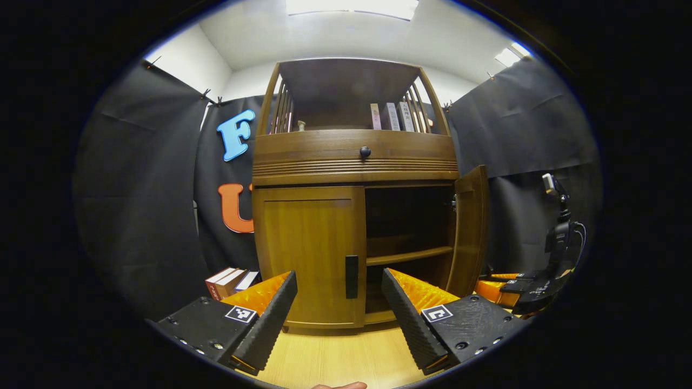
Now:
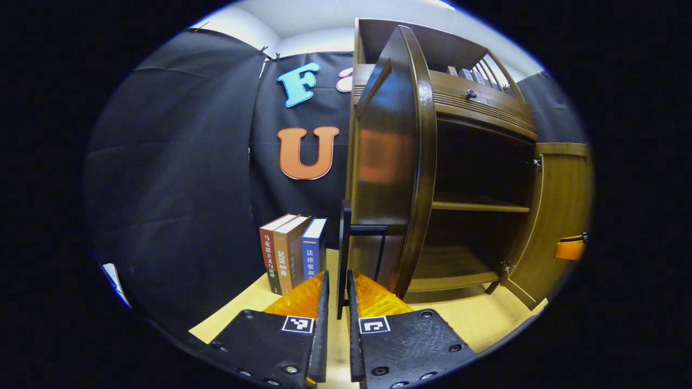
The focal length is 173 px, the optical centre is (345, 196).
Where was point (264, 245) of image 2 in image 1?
[212, 292]
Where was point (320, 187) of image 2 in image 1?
hidden
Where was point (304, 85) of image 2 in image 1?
[239, 137]
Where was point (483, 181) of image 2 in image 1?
[411, 220]
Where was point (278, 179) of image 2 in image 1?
[223, 233]
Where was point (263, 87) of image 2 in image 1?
[204, 138]
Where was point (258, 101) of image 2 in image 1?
[200, 154]
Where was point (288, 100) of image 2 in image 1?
[226, 153]
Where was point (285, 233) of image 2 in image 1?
[223, 285]
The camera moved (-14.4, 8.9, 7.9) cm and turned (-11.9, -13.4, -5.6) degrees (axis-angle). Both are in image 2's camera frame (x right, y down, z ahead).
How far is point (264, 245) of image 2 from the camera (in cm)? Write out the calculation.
Match in image 1: (212, 292)
Lens distortion: too large to triangulate
Depth by eye ≈ 40.7 cm
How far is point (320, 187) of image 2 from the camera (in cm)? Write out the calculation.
Match in image 1: hidden, so can't triangulate
Depth by eye ≈ 85.8 cm
